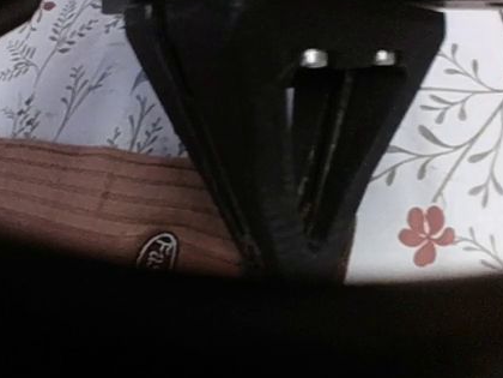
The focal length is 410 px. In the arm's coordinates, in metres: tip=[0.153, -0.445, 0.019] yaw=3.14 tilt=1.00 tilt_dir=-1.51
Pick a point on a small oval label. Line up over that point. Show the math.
Small oval label: pixel (158, 249)
Where the gripper would land: (283, 347)
Gap right in the image ≈ -0.038 m
Gap up in the image ≈ 0.028 m
Image right, in the arm's axes = (cos(yaw), sin(yaw)) = (cos(3.14), sin(3.14)) = (-1.000, 0.002)
Image up, in the arm's axes = (-sin(yaw), cos(yaw)) = (-0.002, -1.000)
Move = gap right × image right + gap up × image up = -0.038 × (-1.000, 0.002) + 0.028 × (-0.002, -1.000) = (0.038, -0.028) m
Goal = tip + move = (0.153, -0.445) + (0.038, -0.028) = (0.191, -0.473) m
Distance to move = √(0.038² + (-0.028)²) = 0.047 m
Lined up already (within 0.02 m)? 0.047 ≥ 0.02, so no
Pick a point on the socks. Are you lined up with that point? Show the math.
Socks: pixel (54, 197)
Where the gripper would land: (283, 347)
Gap right in the image ≈ -0.084 m
Gap up in the image ≈ 0.047 m
Image right, in the arm's axes = (cos(yaw), sin(yaw)) = (cos(3.14), sin(3.14)) = (-1.000, 0.002)
Image up, in the arm's axes = (-sin(yaw), cos(yaw)) = (-0.002, -1.000)
Move = gap right × image right + gap up × image up = -0.084 × (-1.000, 0.002) + 0.047 × (-0.002, -1.000) = (0.084, -0.047) m
Goal = tip + move = (0.153, -0.445) + (0.084, -0.047) = (0.237, -0.492) m
Distance to move = √(0.084² + (-0.047)²) = 0.096 m
Lined up (within 0.02 m)? 0.096 ≥ 0.02, so no
